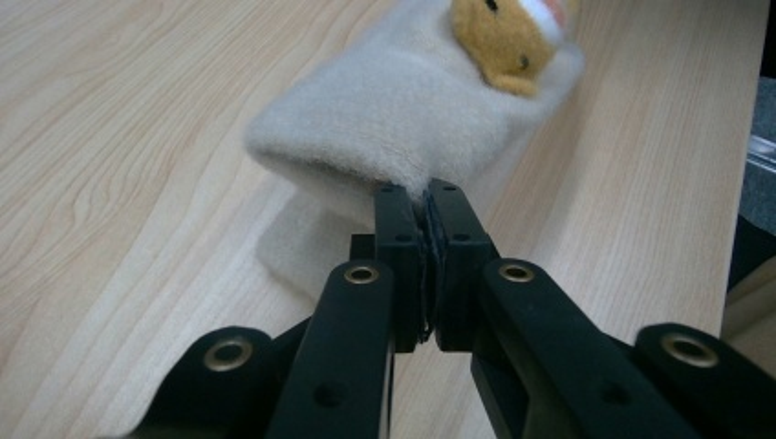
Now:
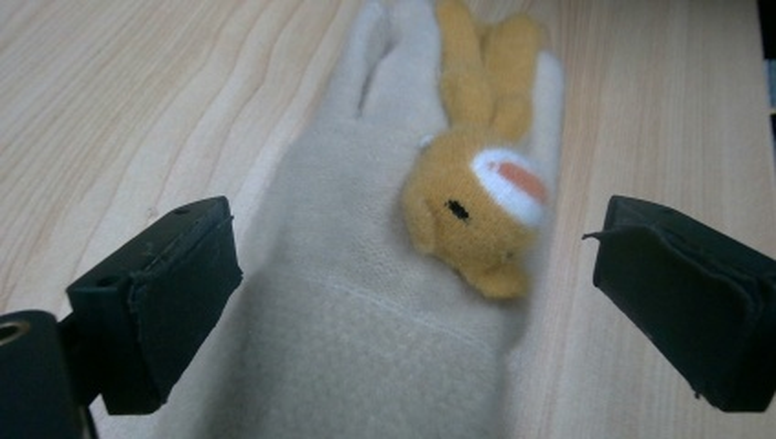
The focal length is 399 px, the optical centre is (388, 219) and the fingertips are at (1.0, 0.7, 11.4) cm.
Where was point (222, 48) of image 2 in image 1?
[314, 30]
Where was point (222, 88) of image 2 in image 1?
[311, 57]
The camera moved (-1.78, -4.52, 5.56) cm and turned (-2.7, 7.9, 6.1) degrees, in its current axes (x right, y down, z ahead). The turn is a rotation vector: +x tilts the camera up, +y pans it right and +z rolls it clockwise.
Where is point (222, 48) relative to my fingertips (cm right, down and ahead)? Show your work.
Same point in image 1: (314, 30)
Lens distortion: small
Without the rotation = (314, 30) rotated by (2.7, -7.9, -6.1) degrees = (230, 11)
Disparity in y = 11 - 48 = -37 px
Pixels from centre = 11 - 219 = -208 px
Depth = (focal length · move down - pixels from centre · move ahead) / disparity = (399 · (-4.52) - (-208) · 5.56) / (-37) = (-1803.48 - (-1156.48)) / (-37) = -647 / (-37) = 17.5 cm
Right of the camera = (x - centre x) · depth / focal length = (222 - 388) · 17.5 / 399 = -7.3 cm
Down from the camera = (y - centre y) · depth / focal length = (48 - 219) · 17.5 / 399 = -7.5 cm
Offset = (right, down, depth) - fingertips = (-7.3, -7.5, 17.5) - (1.0, 0.7, 11.4) = (-8.3, -8.2, 6.1) cm
Between the fingers? no
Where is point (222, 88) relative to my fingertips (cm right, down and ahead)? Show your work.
Same point in image 1: (311, 57)
Lens distortion: small
Without the rotation = (311, 57) rotated by (2.7, -7.9, -6.1) degrees = (231, 40)
Disparity in y = 40 - 88 = -48 px
Pixels from centre = 40 - 219 = -179 px
Depth = (focal length · move down - pixels from centre · move ahead) / disparity = (399 · (-4.52) - (-179) · 5.56) / (-48) = (-1803.48 - (-995.24)) / (-48) = -808.24 / (-48) = 16.8 cm
Right of the camera = (x - centre x) · depth / focal length = (222 - 388) · 16.8 / 399 = -7.0 cm
Down from the camera = (y - centre y) · depth / focal length = (88 - 219) · 16.8 / 399 = -5.5 cm
Offset = (right, down, depth) - fingertips = (-7.0, -5.5, 16.8) - (1.0, 0.7, 11.4) = (-8.0, -6.2, 5.4) cm
Between the fingers? no
